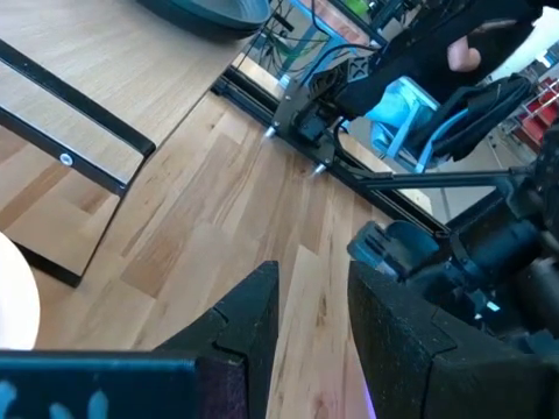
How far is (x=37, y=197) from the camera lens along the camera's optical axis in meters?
0.339

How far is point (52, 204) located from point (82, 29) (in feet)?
0.515

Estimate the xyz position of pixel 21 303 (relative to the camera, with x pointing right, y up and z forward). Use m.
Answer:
(-0.184, -0.067, 0.268)

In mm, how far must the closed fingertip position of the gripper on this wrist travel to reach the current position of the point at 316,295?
377

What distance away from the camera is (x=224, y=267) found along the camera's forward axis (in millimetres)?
415

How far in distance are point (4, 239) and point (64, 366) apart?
12.11 inches

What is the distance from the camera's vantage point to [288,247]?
1.627 ft

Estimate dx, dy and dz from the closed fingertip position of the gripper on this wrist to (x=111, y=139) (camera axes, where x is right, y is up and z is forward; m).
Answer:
(-0.112, 0.062, 0.117)

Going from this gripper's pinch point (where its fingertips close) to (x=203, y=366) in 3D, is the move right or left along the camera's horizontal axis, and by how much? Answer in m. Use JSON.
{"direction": "left", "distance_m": 0.019}

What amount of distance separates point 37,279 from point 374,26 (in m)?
1.650

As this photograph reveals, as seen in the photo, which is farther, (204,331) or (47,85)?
(47,85)

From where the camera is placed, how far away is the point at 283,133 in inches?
24.88

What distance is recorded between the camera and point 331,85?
0.581 m

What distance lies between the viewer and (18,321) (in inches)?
10.31

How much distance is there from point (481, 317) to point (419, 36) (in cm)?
35.4

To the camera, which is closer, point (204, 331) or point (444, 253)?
point (204, 331)

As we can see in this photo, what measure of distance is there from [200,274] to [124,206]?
0.104 meters

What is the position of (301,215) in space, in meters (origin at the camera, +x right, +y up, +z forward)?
(0.032, -0.009, 0.554)

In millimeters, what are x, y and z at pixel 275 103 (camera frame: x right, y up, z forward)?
(-7, 189, 672)

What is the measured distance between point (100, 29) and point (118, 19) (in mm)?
29

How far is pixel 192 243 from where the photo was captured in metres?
0.410

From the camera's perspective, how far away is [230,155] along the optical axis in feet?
1.773

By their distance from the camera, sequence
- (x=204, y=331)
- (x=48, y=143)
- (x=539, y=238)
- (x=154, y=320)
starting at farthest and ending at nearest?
(x=154, y=320)
(x=539, y=238)
(x=48, y=143)
(x=204, y=331)

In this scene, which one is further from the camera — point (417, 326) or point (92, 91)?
point (92, 91)

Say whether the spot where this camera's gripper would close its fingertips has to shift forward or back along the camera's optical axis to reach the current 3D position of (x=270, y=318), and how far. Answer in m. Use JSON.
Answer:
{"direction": "back", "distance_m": 0.030}

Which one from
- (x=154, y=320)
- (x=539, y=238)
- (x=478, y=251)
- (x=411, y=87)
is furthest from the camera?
(x=411, y=87)

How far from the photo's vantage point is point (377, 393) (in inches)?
3.23
